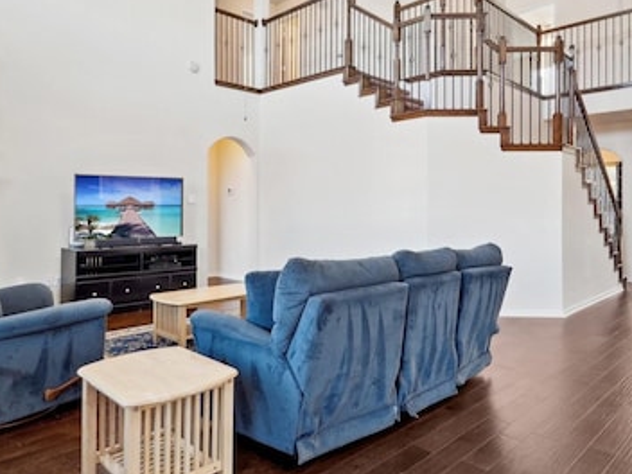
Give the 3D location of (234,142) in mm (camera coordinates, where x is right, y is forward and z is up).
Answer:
(-1321, 7849, 1525)

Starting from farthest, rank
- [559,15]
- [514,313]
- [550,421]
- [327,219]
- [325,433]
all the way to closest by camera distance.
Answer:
1. [559,15]
2. [327,219]
3. [514,313]
4. [550,421]
5. [325,433]

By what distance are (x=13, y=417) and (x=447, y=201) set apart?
4.45 meters

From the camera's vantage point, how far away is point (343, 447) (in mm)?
2499

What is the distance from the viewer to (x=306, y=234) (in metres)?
6.77

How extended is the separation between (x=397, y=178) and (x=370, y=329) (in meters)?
3.66

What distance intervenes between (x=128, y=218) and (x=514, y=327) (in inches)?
172

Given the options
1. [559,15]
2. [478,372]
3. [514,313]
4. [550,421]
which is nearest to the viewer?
[550,421]

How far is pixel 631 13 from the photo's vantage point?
7351 millimetres

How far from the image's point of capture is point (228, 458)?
2.11 meters

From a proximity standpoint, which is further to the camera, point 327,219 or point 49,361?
point 327,219

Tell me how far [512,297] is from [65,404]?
177 inches

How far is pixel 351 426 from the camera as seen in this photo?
248 centimetres

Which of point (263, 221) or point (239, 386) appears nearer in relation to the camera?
point (239, 386)

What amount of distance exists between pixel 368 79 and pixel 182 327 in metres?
4.12

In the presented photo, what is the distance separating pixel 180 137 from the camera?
6.39 meters

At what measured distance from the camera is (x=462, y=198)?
5.53 m

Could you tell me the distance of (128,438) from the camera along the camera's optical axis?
70.1 inches

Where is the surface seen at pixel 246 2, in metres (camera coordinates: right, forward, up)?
(-1.28, 8.89, 4.32)

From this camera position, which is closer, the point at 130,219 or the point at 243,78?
the point at 130,219

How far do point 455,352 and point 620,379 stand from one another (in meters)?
1.31

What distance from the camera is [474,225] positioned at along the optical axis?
18.1 feet

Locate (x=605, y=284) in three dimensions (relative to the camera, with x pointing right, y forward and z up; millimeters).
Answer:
(3764, 6638, -602)
